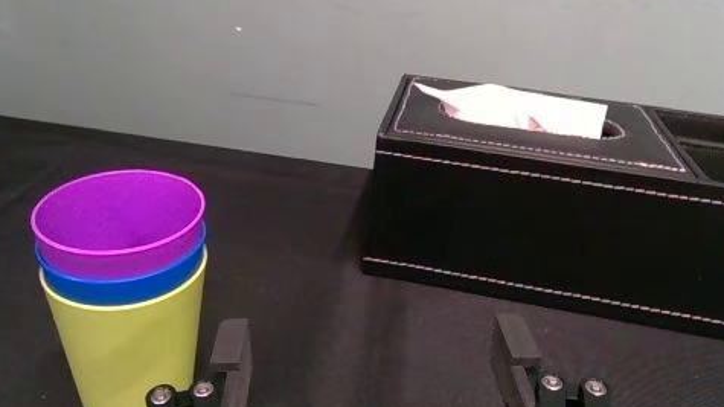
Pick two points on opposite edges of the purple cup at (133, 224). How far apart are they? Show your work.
Real span ≈ 6.1 cm
Edge pixels: (31, 224), (201, 224)
Span in pixels = 201 - 31 = 170 px
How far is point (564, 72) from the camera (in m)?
0.703
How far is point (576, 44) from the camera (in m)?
0.689
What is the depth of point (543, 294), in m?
0.355
